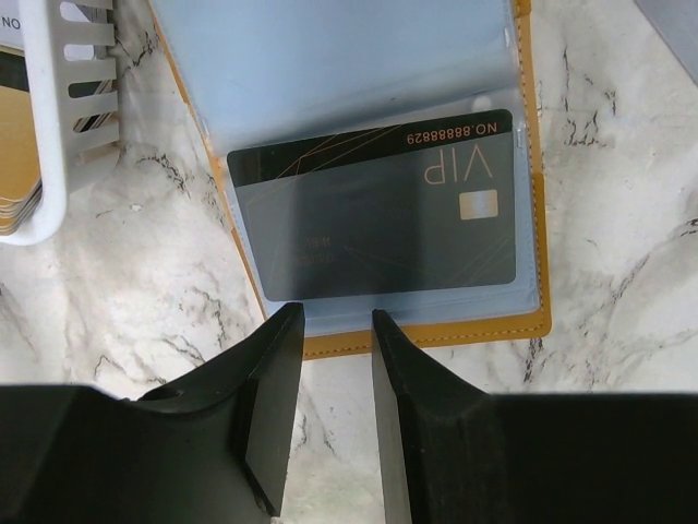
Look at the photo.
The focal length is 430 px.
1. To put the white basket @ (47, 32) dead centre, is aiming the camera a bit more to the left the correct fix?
yes
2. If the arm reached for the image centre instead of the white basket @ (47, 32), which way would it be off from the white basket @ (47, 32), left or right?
right
